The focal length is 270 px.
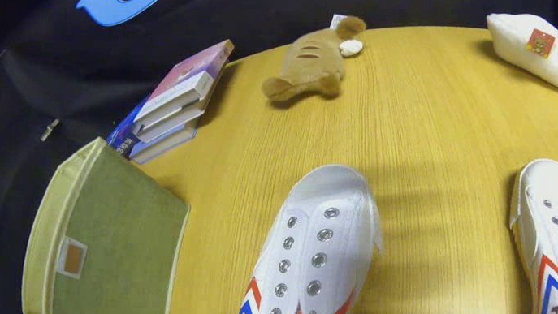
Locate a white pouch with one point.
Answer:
[538,50]

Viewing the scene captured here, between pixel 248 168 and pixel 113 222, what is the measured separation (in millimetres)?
192

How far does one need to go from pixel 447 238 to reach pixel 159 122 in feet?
1.611

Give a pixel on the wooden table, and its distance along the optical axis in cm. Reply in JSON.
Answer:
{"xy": [441, 129], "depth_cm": 27.4}

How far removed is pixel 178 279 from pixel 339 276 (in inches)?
10.10

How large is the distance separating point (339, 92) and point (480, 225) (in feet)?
0.969

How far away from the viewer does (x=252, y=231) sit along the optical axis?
11.34 inches

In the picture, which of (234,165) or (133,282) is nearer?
(133,282)

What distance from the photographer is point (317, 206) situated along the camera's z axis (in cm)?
17.4

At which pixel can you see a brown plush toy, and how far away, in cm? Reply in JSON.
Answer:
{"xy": [309, 66], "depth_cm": 38.0}

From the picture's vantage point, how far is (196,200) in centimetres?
36.9

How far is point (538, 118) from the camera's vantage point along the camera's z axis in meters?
0.225

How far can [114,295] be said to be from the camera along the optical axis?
0.214 metres

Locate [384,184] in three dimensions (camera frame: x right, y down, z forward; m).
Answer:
(0.107, 0.030, 0.256)

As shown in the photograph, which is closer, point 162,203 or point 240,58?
point 162,203

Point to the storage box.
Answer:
[104, 259]

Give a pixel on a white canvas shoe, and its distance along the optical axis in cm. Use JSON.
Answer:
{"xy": [313, 259], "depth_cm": 14.2}

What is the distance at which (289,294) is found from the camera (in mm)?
133

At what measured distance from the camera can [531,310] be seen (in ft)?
0.346

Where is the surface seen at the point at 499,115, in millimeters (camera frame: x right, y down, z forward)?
(267, -83, 254)

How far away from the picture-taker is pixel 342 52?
45.3 centimetres

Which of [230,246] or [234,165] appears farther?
[234,165]
